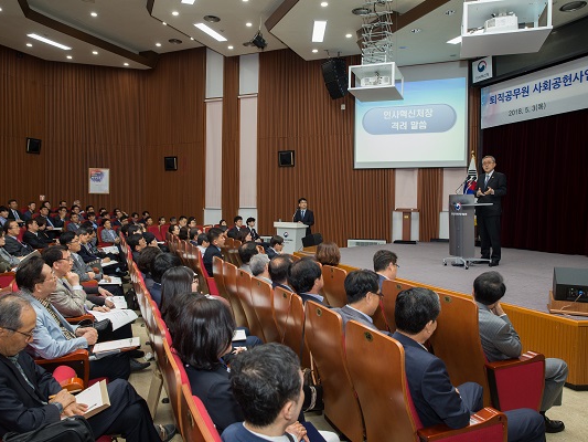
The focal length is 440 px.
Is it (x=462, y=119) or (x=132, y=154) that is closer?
(x=462, y=119)

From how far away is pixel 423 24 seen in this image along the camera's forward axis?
7844 millimetres

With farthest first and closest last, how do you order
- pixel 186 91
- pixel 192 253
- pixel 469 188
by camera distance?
1. pixel 186 91
2. pixel 469 188
3. pixel 192 253

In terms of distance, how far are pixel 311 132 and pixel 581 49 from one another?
5796mm

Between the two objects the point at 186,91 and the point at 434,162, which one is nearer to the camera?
the point at 434,162

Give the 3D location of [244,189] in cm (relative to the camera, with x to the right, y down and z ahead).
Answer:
(-136, -86, 1208)

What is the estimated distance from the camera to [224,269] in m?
4.24

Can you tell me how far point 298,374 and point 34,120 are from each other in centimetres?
1373

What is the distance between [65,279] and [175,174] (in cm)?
966

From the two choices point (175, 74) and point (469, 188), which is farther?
point (175, 74)

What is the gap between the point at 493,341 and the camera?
2351 mm

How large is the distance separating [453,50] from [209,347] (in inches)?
357

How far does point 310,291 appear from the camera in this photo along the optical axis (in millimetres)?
3203

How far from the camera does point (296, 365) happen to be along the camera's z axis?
139cm

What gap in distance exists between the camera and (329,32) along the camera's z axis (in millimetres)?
9151

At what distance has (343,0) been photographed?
25.1ft

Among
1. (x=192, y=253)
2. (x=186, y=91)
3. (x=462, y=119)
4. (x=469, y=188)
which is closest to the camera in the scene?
(x=192, y=253)

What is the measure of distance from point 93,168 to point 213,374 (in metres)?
13.2

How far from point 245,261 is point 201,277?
70 centimetres

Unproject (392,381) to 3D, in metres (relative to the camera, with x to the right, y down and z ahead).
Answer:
(0.39, 0.63, 1.75)

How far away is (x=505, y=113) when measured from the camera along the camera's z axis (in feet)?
29.4

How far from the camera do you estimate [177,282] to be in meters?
2.88

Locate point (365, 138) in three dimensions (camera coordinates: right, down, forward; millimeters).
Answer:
(1701, -1954, 10539)
